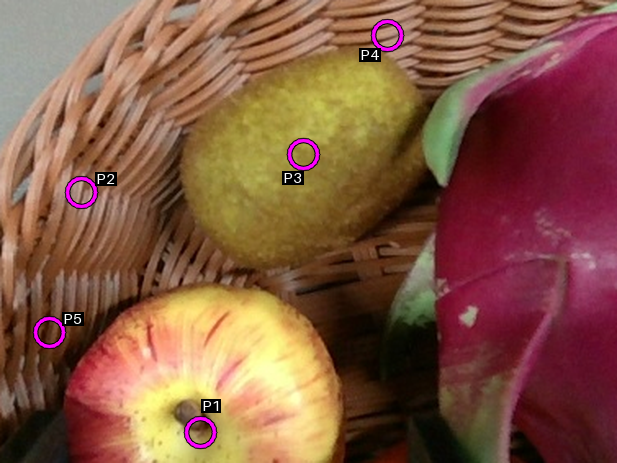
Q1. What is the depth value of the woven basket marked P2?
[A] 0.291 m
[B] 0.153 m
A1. B

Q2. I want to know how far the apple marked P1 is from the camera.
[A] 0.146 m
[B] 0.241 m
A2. A

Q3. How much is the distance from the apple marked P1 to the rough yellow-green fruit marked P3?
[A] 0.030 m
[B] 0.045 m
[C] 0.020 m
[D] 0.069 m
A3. D

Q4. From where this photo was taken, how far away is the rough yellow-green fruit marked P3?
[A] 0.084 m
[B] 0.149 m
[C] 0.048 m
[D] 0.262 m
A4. B

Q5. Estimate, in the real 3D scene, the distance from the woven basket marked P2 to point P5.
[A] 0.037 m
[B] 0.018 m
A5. A

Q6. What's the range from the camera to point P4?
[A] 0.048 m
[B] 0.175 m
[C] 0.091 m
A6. B

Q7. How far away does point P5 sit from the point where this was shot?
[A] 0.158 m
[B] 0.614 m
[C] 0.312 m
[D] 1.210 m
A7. A

